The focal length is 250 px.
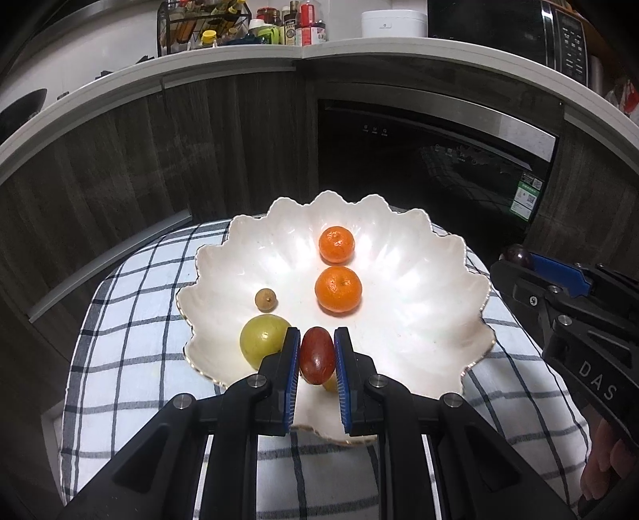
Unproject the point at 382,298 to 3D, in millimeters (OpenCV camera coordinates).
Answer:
(73, 28, 263)

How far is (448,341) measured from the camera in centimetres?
19.6

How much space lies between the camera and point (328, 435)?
11.7 cm

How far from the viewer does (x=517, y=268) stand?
0.101 metres

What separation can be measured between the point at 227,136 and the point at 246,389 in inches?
23.79

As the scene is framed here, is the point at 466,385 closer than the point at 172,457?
No

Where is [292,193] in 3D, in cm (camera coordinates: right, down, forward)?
(-7.6, -25.3, 75.2)

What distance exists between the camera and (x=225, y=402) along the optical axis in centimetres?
6.3

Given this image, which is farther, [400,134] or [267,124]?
[267,124]

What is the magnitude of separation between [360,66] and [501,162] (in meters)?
0.375

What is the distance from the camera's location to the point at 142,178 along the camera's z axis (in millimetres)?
419

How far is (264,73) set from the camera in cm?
45.7

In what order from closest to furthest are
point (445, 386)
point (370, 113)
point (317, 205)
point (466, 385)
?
point (445, 386) → point (466, 385) → point (317, 205) → point (370, 113)

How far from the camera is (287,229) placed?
0.301 metres

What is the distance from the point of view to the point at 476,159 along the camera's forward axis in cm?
35.4

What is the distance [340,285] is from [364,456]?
6.13 inches

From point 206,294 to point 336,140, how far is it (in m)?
0.562
